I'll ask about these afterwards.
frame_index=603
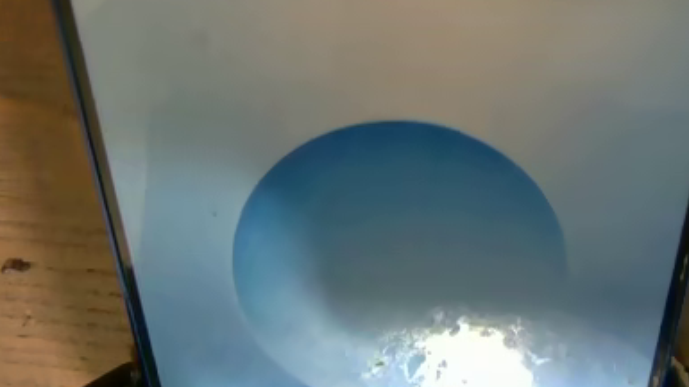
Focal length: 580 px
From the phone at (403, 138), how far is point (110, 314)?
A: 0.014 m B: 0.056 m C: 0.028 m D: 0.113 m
B
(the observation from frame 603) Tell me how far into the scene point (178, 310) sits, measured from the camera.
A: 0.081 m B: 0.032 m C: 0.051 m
A
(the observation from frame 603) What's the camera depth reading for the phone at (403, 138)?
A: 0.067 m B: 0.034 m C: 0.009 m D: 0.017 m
A
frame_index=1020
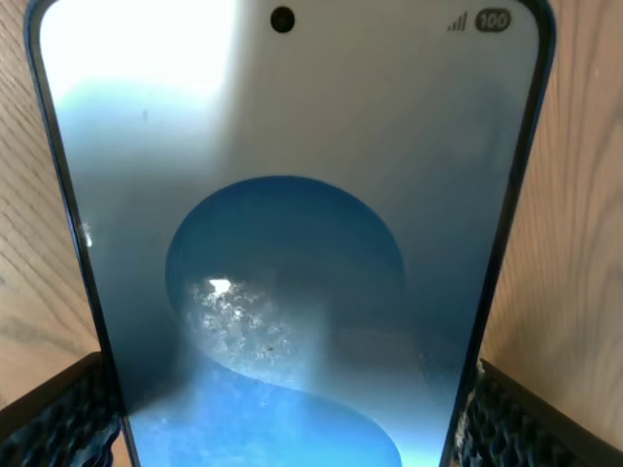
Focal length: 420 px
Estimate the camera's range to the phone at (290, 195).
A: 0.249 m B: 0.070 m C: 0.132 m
B
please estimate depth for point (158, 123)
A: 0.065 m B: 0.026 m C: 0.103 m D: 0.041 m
A
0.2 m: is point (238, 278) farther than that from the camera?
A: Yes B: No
B
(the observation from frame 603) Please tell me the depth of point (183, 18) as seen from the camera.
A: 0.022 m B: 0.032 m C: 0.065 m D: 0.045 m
C
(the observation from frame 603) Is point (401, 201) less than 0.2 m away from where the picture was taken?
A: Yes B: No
A
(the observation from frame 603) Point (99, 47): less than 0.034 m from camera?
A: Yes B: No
B
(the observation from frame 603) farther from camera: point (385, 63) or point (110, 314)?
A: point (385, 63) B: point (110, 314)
B
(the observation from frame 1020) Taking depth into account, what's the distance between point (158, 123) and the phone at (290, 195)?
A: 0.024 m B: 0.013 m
A
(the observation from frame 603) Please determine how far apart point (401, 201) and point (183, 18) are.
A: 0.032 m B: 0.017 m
A
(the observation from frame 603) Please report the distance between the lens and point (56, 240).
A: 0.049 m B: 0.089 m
B
